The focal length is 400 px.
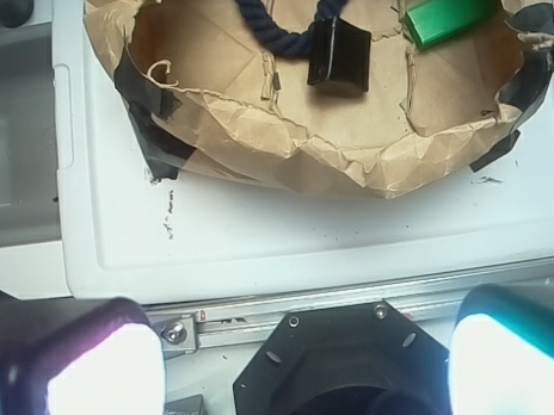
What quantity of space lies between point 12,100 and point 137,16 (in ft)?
0.573

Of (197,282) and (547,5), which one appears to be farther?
(197,282)

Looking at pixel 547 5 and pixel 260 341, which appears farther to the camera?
pixel 260 341

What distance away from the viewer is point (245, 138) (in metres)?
0.179

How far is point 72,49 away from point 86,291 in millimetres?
187

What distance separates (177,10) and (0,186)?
196 millimetres

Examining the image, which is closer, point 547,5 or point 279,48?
point 547,5

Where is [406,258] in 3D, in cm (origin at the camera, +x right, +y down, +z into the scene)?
(9.4, 3.7, 28.5)

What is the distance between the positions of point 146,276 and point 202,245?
4.7 cm

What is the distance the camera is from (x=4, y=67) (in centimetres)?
30.7

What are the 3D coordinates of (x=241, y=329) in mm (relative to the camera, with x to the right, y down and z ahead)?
(-25, 88, 289)

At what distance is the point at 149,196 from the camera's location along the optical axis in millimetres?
294

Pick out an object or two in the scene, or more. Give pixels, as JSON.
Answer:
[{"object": "brown paper bowl", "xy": [231, 148]}]

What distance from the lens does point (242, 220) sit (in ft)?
0.954

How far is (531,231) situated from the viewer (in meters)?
0.281

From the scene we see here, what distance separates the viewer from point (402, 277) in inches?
11.23

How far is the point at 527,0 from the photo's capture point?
7.16 inches

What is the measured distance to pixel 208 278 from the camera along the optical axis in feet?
0.957
